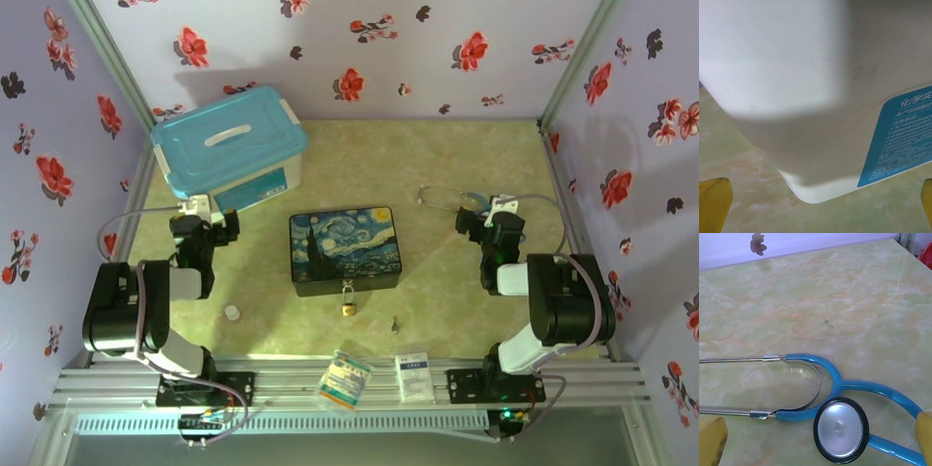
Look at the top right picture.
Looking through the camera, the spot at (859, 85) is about 6.2 centimetres away.
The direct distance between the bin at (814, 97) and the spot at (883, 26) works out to 2.8 centimetres.
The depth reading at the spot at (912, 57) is 6.0 centimetres.
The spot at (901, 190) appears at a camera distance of 15.8 centimetres.
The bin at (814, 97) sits 6.1 centimetres from the camera.
